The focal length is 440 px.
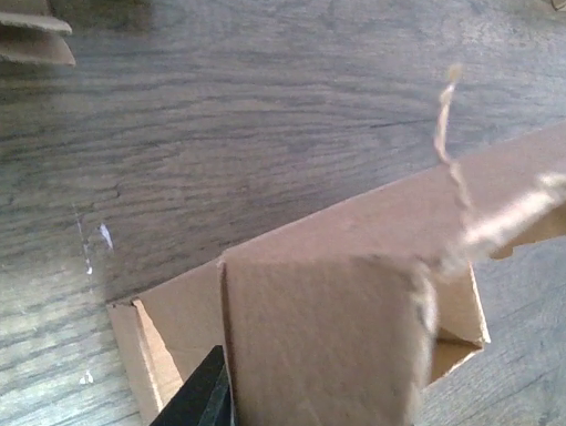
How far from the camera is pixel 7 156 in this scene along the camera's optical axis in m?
0.19

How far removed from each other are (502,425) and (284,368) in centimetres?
32.7

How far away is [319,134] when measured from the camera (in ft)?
0.91

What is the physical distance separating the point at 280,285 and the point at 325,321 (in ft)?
0.03

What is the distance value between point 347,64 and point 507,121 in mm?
186

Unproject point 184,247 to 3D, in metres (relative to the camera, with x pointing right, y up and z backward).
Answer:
(-0.050, -0.018, -0.221)

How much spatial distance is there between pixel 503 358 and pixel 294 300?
332 millimetres

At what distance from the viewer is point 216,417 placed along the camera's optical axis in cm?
6.6

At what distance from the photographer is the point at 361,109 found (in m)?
0.30

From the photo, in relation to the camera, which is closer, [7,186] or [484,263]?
[7,186]

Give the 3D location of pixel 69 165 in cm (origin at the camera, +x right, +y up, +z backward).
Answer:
(-9.9, 2.2, -19.9)

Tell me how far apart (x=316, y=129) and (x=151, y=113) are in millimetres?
105

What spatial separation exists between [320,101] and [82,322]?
190mm

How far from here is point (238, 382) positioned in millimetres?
85

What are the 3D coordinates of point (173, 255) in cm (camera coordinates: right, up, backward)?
(-5.5, -2.1, -21.8)

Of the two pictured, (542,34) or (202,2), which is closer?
(202,2)

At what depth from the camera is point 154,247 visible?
0.21 metres

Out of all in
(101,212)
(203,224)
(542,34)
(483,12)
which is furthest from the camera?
(542,34)

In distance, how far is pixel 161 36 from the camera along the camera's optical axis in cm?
23.3

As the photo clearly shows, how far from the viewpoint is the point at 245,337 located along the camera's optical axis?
8.1 centimetres

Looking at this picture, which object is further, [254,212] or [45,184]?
[254,212]

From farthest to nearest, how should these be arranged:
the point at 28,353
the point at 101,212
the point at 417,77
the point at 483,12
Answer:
1. the point at 483,12
2. the point at 417,77
3. the point at 101,212
4. the point at 28,353

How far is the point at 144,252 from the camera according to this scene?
21.0 cm
